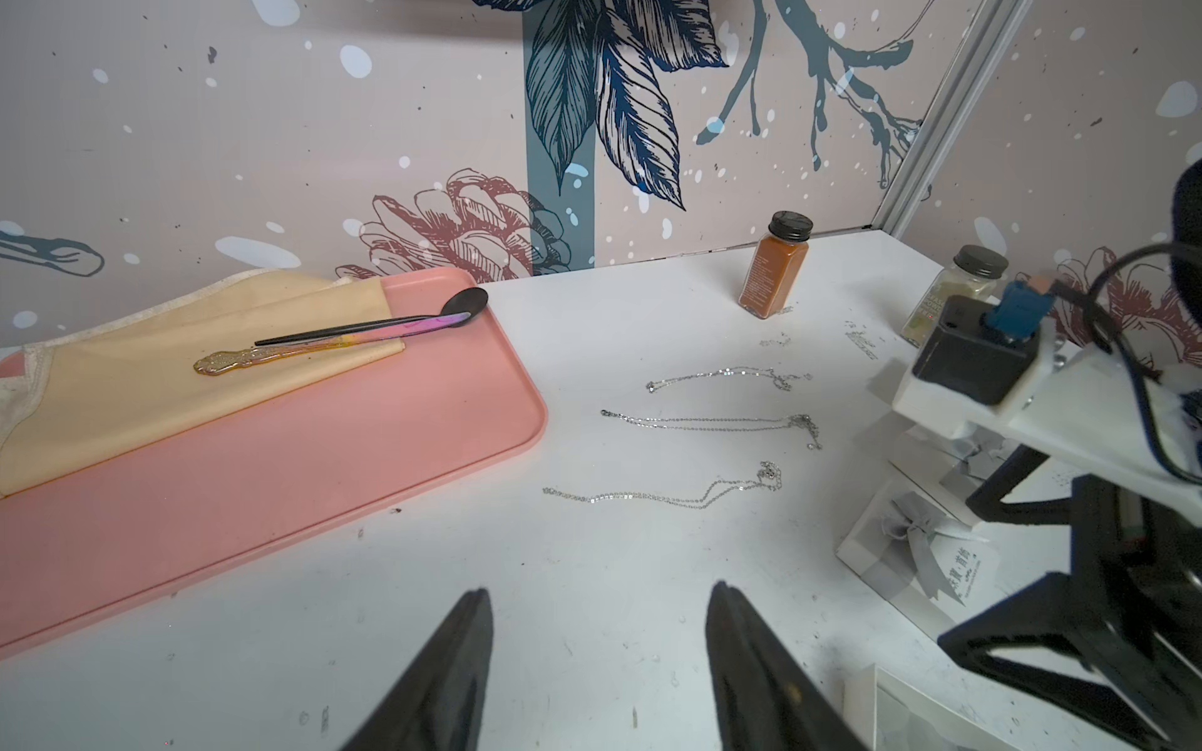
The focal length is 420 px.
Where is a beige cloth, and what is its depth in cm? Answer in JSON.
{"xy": [123, 392], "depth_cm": 32.5}
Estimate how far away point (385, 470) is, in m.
0.31
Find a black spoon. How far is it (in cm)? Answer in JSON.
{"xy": [469, 301], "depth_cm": 44.0}
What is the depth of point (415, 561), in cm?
27.0
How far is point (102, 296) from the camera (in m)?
0.39
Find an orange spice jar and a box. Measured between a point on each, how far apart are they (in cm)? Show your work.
Orange spice jar: at (782, 246), depth ≈ 44.7 cm
Box: at (891, 713), depth ≈ 22.6 cm
Offset in the image plane ≈ 29.6 cm
Depth offset = 44.7 - 22.6 = 22.1 cm
Total distance = √(offset in the image plane² + depth offset²) = √(29.6² + 22.1²) = 36.9 cm
